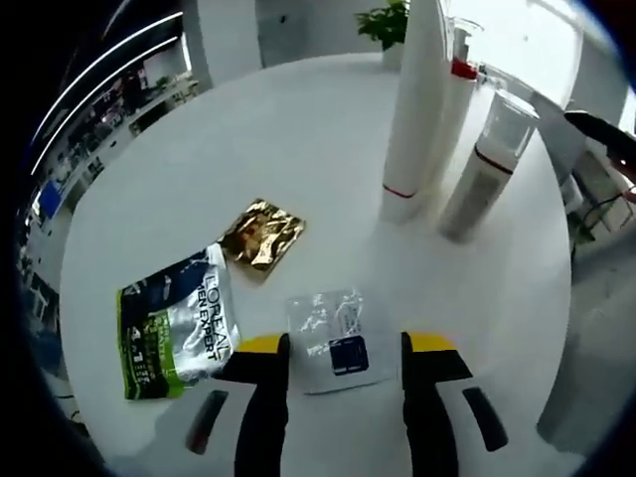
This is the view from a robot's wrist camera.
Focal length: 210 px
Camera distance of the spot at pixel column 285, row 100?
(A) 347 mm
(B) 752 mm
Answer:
(A) 347 mm
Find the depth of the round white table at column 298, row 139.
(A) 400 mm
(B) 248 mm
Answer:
(B) 248 mm
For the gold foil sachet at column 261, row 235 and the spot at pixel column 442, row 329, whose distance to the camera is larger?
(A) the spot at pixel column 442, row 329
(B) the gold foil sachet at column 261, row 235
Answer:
(B) the gold foil sachet at column 261, row 235
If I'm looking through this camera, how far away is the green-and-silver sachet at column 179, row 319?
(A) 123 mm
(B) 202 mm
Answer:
(A) 123 mm
